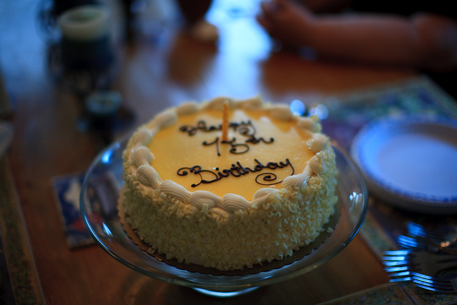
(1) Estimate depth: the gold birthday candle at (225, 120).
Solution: The estimated depth of the gold birthday candle at (225, 120) from the camera is 61.4 cm.
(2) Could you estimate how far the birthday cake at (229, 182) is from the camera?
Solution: The birthday cake at (229, 182) is at a depth of 56.7 cm.
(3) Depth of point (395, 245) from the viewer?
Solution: The distance from the camera to point (395, 245) is 63.4 cm.
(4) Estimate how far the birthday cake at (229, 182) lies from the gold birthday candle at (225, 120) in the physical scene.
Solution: Straight-line distance, the gold birthday candle at (225, 120) to the birthday cake at (229, 182): 8.2 cm.
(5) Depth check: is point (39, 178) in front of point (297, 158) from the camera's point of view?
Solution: no
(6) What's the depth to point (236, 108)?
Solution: The distance between the camera and point (236, 108) comes out to 68.1 cm.
